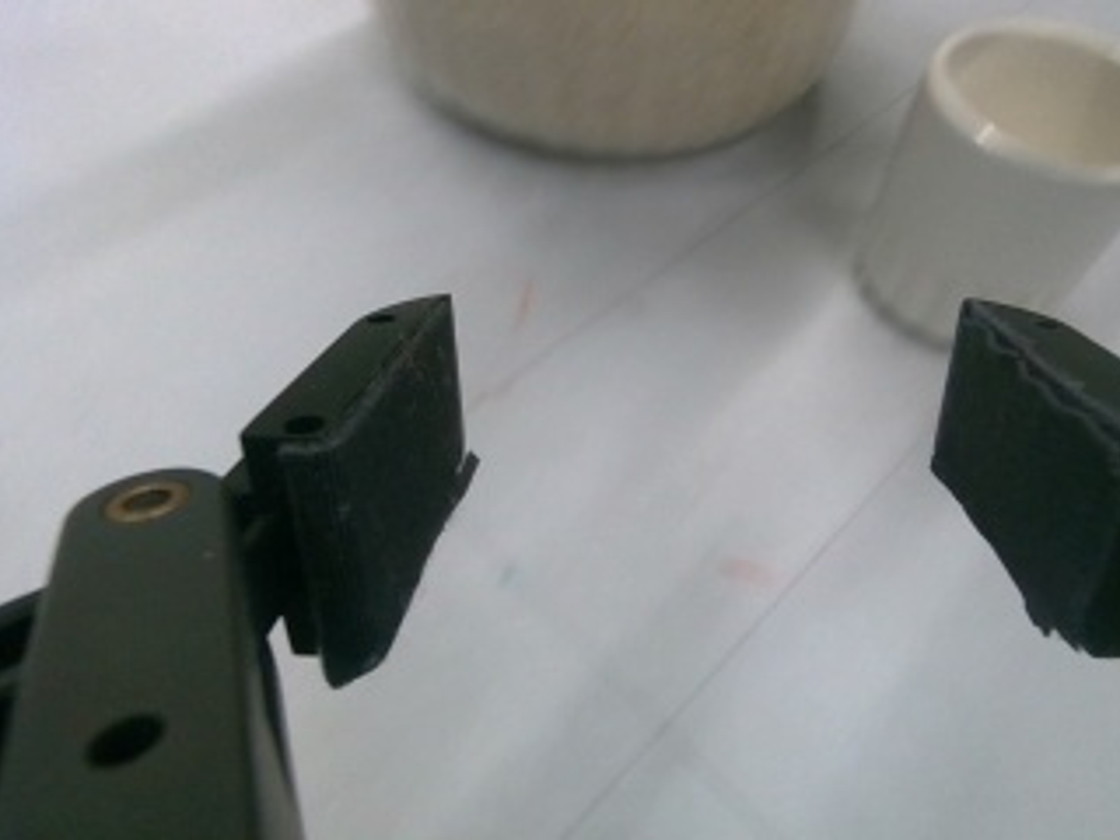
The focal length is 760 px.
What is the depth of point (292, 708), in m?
0.161
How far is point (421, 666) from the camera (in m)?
0.168
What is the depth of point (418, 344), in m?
0.099
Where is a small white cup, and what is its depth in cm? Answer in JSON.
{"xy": [1044, 127], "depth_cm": 21.8}
